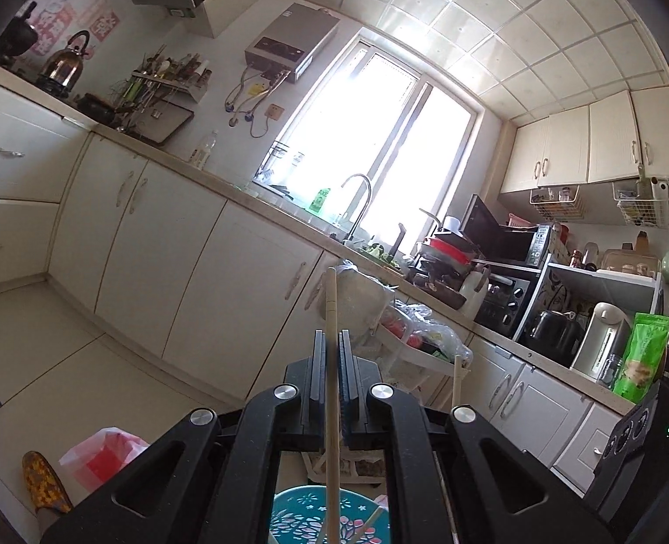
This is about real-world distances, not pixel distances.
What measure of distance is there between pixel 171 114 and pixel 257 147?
0.561 m

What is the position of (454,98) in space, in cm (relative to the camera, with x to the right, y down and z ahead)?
(91.2, -130.2, 157.4)

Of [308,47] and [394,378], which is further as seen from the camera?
[308,47]

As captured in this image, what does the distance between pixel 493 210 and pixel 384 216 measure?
76.6 cm

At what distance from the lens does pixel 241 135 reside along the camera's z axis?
127.7cm

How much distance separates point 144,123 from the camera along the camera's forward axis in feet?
3.320

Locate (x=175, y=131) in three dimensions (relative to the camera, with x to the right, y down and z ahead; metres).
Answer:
(-0.873, -0.782, 1.154)

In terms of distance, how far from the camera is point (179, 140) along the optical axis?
3.841ft

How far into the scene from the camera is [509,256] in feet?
4.327

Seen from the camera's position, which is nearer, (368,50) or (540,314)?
(540,314)

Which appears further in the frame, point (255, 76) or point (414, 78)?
point (414, 78)

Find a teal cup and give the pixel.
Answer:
(303, 508)

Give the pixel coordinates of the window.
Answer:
(373, 161)

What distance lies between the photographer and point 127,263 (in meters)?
0.784

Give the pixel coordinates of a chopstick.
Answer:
[331,319]

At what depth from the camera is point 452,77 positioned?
145.8 centimetres

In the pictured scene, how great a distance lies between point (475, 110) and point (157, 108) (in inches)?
85.44

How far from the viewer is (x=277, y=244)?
2.885 ft

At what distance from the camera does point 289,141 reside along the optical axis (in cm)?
143.1

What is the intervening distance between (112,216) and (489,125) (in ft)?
7.631
